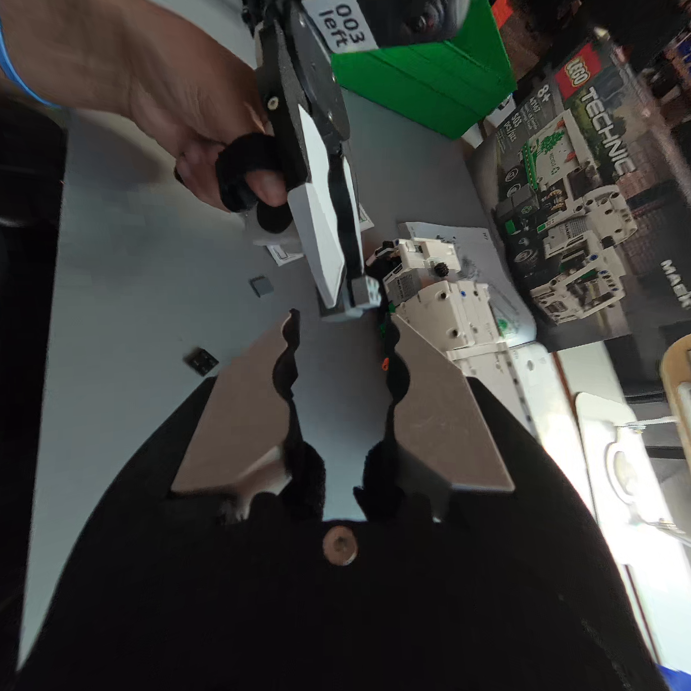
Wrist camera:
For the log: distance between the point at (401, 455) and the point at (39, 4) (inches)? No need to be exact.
11 in
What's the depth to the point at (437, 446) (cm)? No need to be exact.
7 cm
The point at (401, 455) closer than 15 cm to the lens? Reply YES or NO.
YES
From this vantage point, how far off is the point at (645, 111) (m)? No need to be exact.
0.32 m
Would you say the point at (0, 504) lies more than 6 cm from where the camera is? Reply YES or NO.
YES
